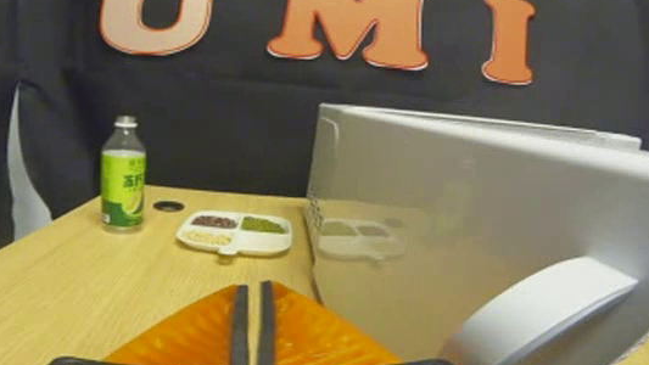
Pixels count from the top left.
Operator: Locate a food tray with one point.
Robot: column 236, row 232
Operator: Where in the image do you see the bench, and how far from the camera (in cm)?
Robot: column 43, row 299, 29.8 centimetres
